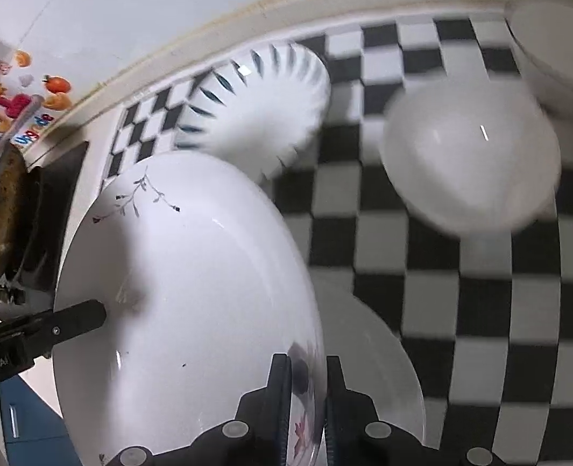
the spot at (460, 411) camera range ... 18 cm.
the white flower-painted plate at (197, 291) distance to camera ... 16 cm.
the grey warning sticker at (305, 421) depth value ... Not in the image.
